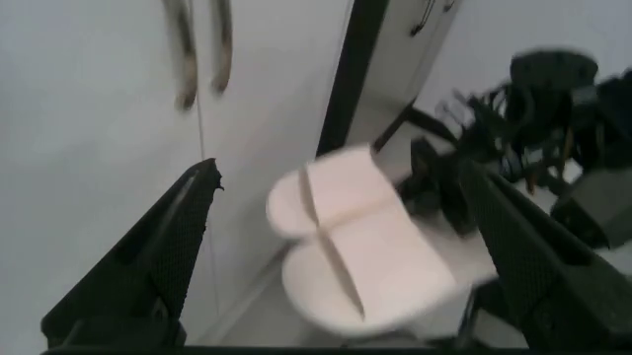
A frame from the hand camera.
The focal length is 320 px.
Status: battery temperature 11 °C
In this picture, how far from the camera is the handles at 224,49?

22.6 cm

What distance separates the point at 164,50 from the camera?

18.3 cm

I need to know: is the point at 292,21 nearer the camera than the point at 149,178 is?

nope

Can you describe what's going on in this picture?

Two dark gripper fingers reach in from the lower corners toward a pale, blurry object with rounded ends and a groove across it. Behind it are white panels with metal handles, and a tangle of dark equipment sits on the right.

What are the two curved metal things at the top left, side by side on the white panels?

Door handles

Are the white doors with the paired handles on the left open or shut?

The white doors on the left look shut.

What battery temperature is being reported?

11 °C

